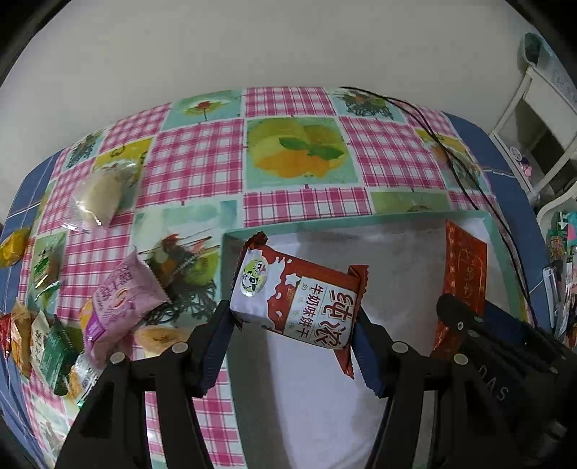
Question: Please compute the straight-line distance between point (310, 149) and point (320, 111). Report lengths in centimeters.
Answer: 8.6

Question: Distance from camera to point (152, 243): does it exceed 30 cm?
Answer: nope

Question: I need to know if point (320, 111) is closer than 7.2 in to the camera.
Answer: nope

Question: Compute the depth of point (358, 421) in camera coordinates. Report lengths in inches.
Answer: 5.1

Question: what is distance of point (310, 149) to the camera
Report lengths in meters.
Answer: 0.229

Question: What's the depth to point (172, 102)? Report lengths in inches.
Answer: 10.7

